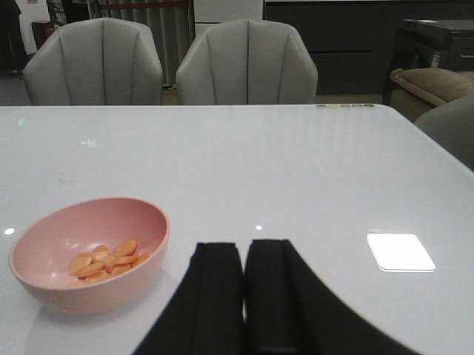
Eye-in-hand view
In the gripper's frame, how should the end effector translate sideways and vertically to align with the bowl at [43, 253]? Left 176 mm, down 115 mm.
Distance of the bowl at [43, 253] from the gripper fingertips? 278 mm.
